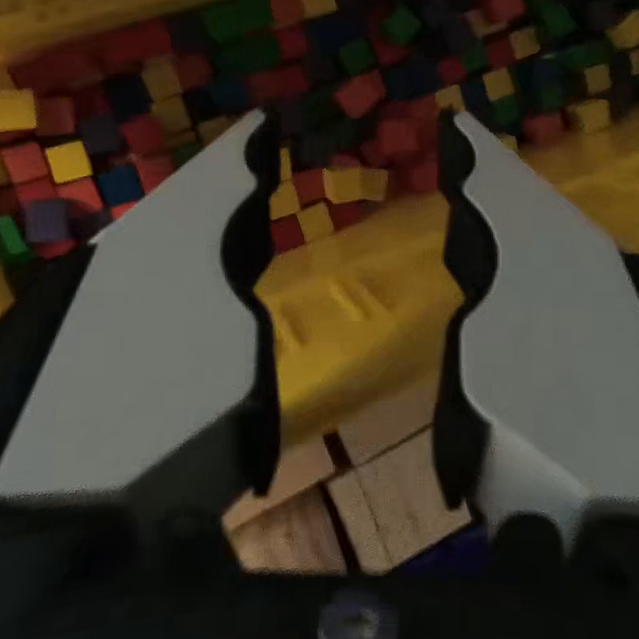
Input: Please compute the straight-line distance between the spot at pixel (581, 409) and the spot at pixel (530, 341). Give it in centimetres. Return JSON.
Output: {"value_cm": 1.0}
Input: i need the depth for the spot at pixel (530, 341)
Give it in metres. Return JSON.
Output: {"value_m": 0.080}
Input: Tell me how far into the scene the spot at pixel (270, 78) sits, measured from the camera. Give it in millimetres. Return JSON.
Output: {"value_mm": 201}
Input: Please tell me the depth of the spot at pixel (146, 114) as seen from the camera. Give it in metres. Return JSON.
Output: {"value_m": 0.194}
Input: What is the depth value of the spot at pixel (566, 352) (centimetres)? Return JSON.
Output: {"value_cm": 7.8}
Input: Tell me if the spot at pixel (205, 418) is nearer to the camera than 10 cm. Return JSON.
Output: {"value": true}
